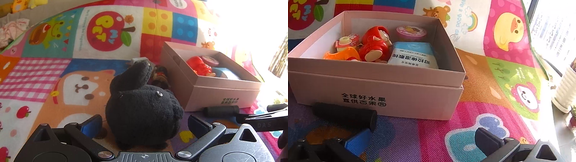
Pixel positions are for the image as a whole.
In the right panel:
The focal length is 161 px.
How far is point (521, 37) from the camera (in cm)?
42.1
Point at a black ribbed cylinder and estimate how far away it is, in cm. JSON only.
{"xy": [345, 115], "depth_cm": 15.3}
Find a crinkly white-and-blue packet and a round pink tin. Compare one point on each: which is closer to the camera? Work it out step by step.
Crinkly white-and-blue packet: pixel (414, 55), depth ≈ 20.4 cm
Round pink tin: pixel (410, 32), depth ≈ 27.3 cm
Comparison: 20.4 < 27.3
Closer: crinkly white-and-blue packet
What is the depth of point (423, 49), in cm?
22.4
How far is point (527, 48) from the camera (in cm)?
43.7
